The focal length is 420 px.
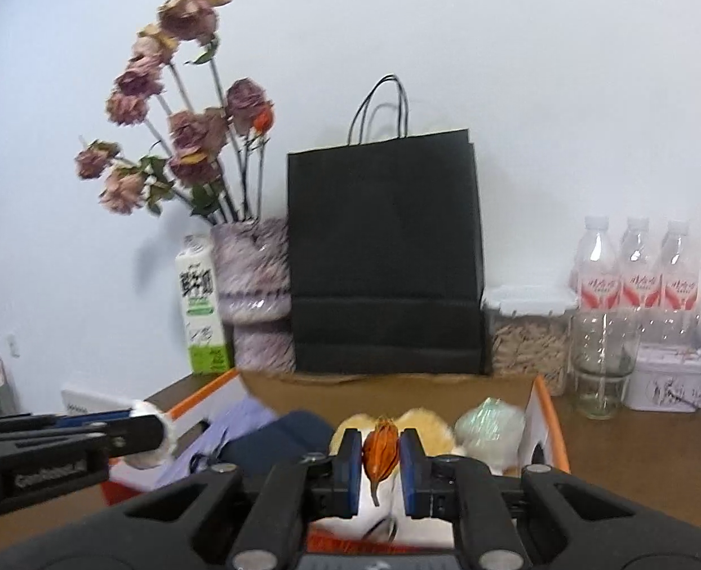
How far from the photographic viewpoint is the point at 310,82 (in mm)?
637

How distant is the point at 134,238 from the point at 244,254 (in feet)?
1.406

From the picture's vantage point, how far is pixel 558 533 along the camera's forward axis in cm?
5.7

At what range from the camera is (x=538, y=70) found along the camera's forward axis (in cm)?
50.5

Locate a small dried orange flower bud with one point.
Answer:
(381, 454)

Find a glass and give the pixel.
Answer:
(599, 372)

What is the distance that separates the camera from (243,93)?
48.4cm

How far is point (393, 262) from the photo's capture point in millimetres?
520

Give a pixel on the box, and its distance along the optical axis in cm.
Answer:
(546, 412), 29.6 cm

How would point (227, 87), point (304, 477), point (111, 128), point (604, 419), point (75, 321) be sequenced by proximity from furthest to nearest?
point (75, 321) → point (111, 128) → point (227, 87) → point (604, 419) → point (304, 477)

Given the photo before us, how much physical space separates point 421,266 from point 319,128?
301mm

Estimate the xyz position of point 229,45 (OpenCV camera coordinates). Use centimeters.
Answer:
(-23.3, -46.1, 68.2)

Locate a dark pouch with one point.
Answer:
(273, 440)

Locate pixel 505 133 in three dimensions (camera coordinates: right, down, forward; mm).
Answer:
(214, -222, 541)

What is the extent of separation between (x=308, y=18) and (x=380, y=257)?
45.5 cm

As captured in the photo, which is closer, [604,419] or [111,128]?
[604,419]

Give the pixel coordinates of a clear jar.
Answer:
[529,327]

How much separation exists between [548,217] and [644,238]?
5.61 inches

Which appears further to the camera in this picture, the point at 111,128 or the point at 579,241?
the point at 111,128

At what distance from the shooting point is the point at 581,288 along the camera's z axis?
483 mm

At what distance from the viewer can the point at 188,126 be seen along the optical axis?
1.555 ft

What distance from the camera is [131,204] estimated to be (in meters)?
0.549
